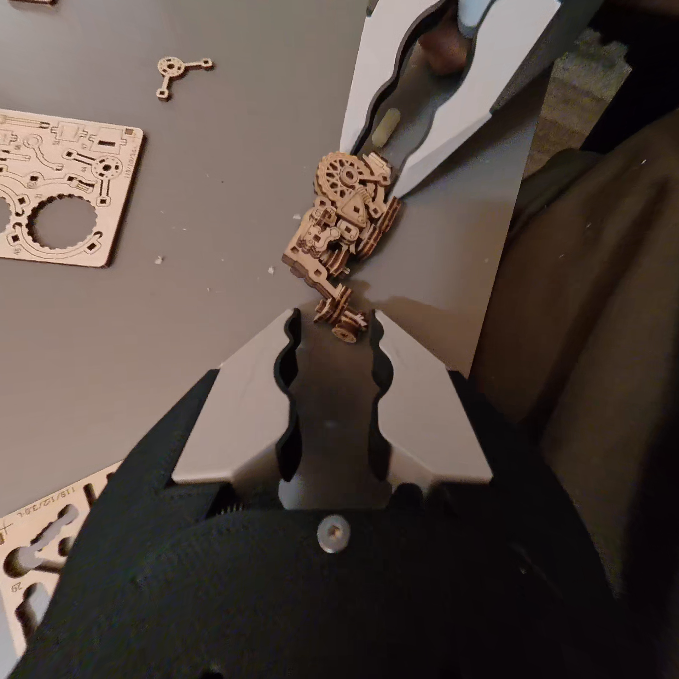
distance camera to point (377, 294):
16cm.
the half-built wooden model at (343, 224)–point (429, 153) distance:
6cm.
the half-built wooden model at (343, 224) distance from viewpoint:
14cm.
depth of point (429, 153):
15cm.
